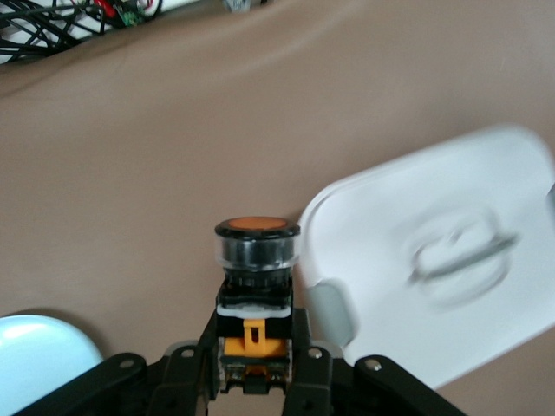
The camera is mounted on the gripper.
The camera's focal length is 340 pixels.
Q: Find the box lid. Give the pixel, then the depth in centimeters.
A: (x=434, y=276), 35 centimeters
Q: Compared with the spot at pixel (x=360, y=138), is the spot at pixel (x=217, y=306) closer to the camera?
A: Yes.
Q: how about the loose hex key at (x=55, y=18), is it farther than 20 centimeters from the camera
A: Can't see any loose hex key.
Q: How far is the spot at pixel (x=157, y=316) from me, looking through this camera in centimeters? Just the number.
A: 44
